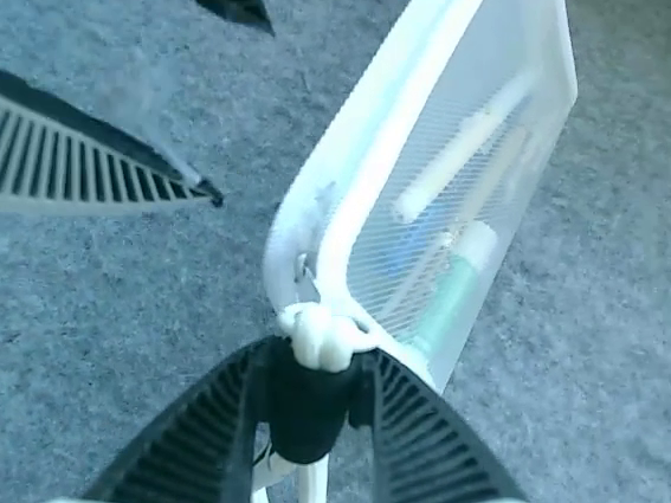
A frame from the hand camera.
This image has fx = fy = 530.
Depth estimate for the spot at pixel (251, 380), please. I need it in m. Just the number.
0.110

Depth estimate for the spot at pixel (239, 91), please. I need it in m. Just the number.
0.278

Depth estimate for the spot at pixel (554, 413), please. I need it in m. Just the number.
0.242

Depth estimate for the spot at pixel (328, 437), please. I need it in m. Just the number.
0.123

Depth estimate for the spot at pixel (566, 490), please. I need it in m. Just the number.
0.229

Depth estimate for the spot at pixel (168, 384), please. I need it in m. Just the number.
0.219

